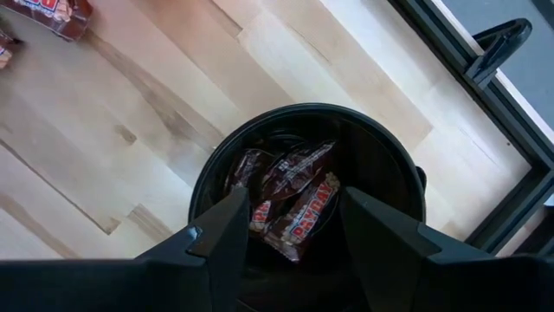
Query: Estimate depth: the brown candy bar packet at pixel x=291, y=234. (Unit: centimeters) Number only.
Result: 25.0
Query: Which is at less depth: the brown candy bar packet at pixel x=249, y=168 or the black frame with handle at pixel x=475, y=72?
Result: brown candy bar packet
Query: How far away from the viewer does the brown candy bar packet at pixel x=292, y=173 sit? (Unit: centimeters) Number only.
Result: 23.2
